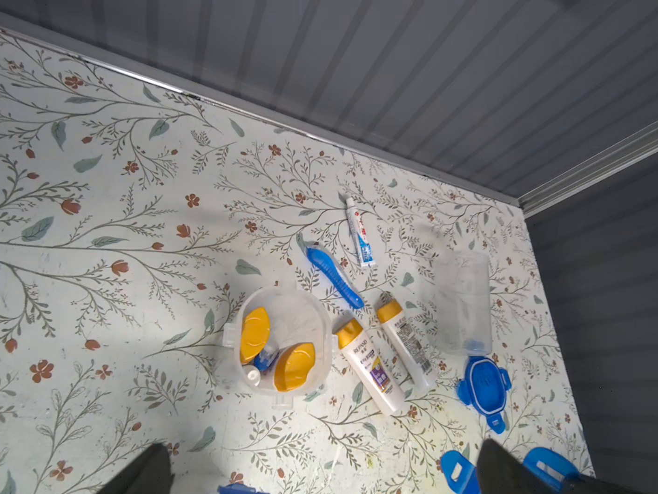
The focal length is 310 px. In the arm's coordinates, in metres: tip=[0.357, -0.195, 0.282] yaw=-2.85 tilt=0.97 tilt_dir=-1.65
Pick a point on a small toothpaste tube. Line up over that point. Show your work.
Small toothpaste tube: pixel (359, 233)
Going straight down, the gripper lands at: (196, 433)
Error right in the image ≈ 0.187 m
Error up in the image ≈ 0.247 m
Image right, in the arm's axes = (cos(yaw), sin(yaw)) = (cos(-2.85), sin(-2.85)) = (-0.958, -0.287)
Image up, in the arm's axes = (-sin(yaw), cos(yaw)) = (0.287, -0.958)
Move = error right · image right + error up · image up = 0.187 · (-0.958, -0.287) + 0.247 · (0.287, -0.958) = (-0.108, -0.290) m
New position = tip + move = (0.357, -0.195) + (-0.108, -0.290) = (0.249, -0.485) m
Distance to move = √((-0.108)² + (-0.290)²) = 0.309 m
Lined up to begin with (within 0.02 m)? 0.309 ≥ 0.02, so no
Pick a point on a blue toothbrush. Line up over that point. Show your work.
Blue toothbrush: pixel (334, 279)
Going straight down, the gripper lands at: (196, 433)
Error right in the image ≈ 0.148 m
Error up in the image ≈ 0.174 m
Image right, in the arm's axes = (cos(yaw), sin(yaw)) = (cos(-2.85), sin(-2.85)) = (-0.958, -0.287)
Image up, in the arm's axes = (-sin(yaw), cos(yaw)) = (0.287, -0.958)
Move = error right · image right + error up · image up = 0.148 · (-0.958, -0.287) + 0.174 · (0.287, -0.958) = (-0.092, -0.209) m
New position = tip + move = (0.357, -0.195) + (-0.092, -0.209) = (0.265, -0.404) m
Distance to move = √((-0.092)² + (-0.209)²) = 0.228 m
Lined up to begin with (within 0.02 m)? 0.228 ≥ 0.02, so no
